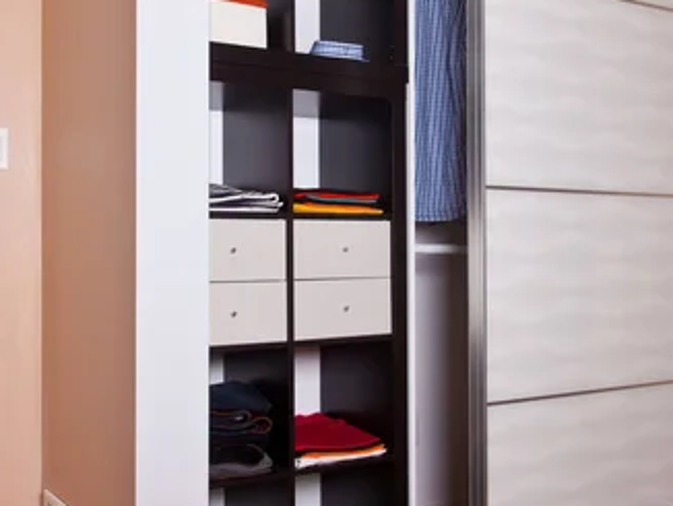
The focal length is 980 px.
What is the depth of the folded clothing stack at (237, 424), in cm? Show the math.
Opposite edges: (240, 382), (240, 475)
True size ≈ 23.4 cm
Size in pixels = 475 − 382 = 93 px
Depth = focal length × true size / size in pixels = 980 × 23.4 / 93 = 246.6 cm
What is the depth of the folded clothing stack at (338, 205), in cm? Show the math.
Opposite edges: (291, 204), (382, 204)
True size ≈ 24.6 cm
Size in pixels = 382 − 291 = 91 px
Depth = focal length × true size / size in pixels = 980 × 24.6 / 91 = 264.9 cm
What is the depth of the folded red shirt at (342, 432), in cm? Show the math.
Opposite edges: (294, 445), (381, 440)
True size ≈ 24.0 cm
Size in pixels = √((381 − 294)² + (445 − 440)²) = 87 px
Depth = focal length × true size / size in pixels = 980 × 24.0 / 87 = 270.3 cm
